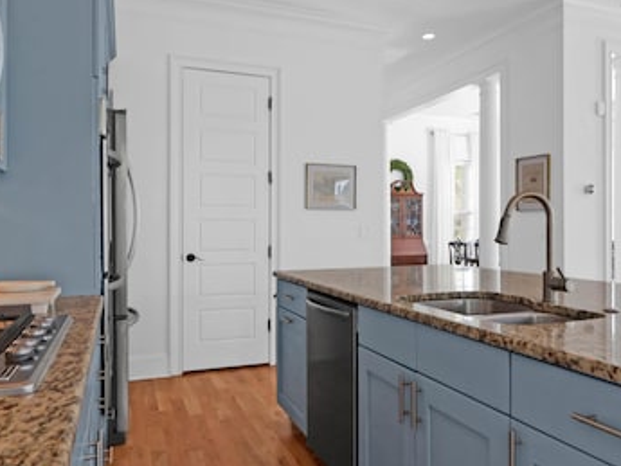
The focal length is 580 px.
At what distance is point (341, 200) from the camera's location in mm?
5000

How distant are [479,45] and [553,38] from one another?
1.03 metres

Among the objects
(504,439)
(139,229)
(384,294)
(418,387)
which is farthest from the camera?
(139,229)

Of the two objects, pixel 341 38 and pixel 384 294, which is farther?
pixel 341 38

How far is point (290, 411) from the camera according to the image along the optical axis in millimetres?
2994

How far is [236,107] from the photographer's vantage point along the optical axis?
4.71 m

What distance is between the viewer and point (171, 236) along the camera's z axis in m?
4.48

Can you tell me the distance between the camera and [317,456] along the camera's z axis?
2648mm

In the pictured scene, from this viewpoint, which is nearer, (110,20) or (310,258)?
(110,20)

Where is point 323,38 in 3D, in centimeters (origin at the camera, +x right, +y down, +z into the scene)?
(12, -166, 498)

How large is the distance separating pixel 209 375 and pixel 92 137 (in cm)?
262

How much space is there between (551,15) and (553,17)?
0.03m

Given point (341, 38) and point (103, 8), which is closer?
point (103, 8)

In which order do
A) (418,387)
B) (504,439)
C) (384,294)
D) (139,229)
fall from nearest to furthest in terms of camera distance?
(504,439), (418,387), (384,294), (139,229)

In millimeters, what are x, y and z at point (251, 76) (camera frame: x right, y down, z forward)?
(-464, -1261, 4766)

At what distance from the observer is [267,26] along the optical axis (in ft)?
15.8

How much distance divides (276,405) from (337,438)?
137 centimetres

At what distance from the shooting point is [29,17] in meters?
2.17

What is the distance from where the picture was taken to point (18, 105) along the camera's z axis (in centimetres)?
218

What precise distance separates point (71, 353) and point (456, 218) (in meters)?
9.05

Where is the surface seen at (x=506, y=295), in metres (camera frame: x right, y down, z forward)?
(0.70, 0.22, 2.00)

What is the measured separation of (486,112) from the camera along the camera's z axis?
18.2ft

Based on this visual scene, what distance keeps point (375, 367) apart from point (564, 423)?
0.93 meters
